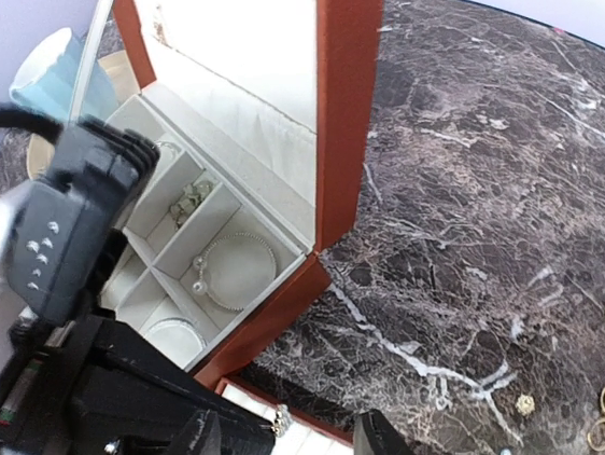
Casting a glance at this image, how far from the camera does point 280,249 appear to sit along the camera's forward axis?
0.263 meters

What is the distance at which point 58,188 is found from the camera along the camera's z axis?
2.59 inches

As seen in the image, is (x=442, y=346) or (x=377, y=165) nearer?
(x=442, y=346)

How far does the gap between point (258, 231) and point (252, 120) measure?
0.314 ft

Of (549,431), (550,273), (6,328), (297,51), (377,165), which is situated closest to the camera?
(6,328)

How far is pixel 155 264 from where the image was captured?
0.244 meters

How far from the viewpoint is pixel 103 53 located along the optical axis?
1.498 feet

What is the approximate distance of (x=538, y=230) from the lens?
0.232 metres

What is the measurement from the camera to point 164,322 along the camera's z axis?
10.23 inches

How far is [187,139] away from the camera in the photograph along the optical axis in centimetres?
25.3

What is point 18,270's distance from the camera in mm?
72

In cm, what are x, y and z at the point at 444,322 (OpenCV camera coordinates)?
(9.3, 6.1, 22.4)

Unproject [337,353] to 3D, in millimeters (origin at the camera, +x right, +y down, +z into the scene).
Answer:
(23, 82, 232)

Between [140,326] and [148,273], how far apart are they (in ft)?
0.163

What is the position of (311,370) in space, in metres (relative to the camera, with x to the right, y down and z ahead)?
(0.007, 0.094, 0.231)

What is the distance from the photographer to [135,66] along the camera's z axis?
0.900 feet

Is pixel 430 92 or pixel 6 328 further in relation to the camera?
pixel 430 92

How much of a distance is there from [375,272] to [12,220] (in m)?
0.218

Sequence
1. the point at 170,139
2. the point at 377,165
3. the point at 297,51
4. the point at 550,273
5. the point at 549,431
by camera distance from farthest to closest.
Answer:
the point at 170,139 → the point at 377,165 → the point at 550,273 → the point at 549,431 → the point at 297,51

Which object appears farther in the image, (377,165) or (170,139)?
(170,139)

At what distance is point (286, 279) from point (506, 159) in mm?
198

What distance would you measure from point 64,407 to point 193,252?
185mm

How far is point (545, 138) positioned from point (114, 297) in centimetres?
38.5
